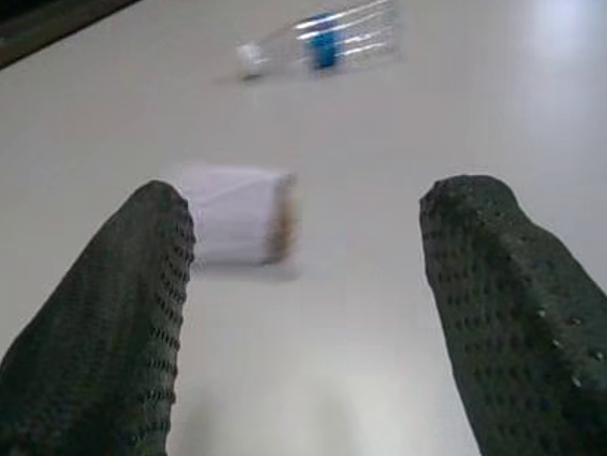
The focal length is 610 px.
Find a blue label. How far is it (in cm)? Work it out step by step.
Position in the image: (327, 38)
Opposite edges: (324, 15), (324, 68)
Apparent size = 68 - 15 = 53 px
True size ≈ 4.7 cm
Depth = focal length · true size / apparent size = 610 · 4.7 / 53 = 54.1 cm
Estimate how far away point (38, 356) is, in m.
0.062
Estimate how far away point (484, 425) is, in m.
0.077
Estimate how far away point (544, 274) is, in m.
0.069
